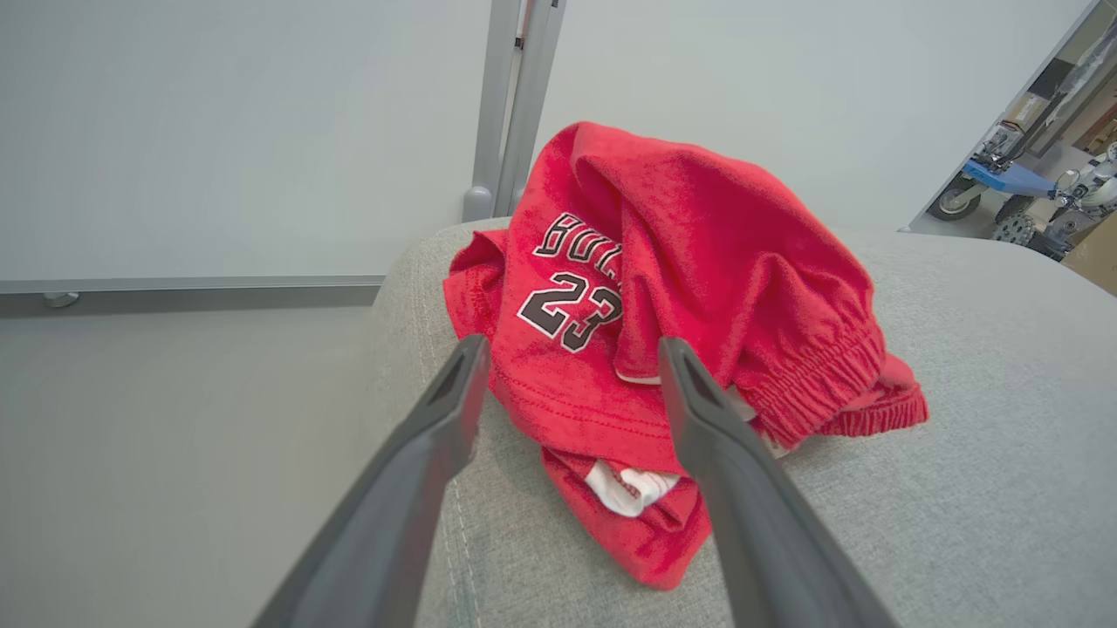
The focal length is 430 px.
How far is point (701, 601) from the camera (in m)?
0.160
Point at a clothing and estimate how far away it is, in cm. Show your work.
Pixel: (698, 261)
Opposite edges: (516, 426), (821, 223)
Apparent size = √((821 - 516)² + (426 - 223)²) = 366 px
Actual size ≈ 12.5 cm
Distance from the camera = focal length · actual size / apparent size = 430 · 12.5 / 366 = 14.7 cm
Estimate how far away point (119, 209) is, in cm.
47.5
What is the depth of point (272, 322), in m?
0.623
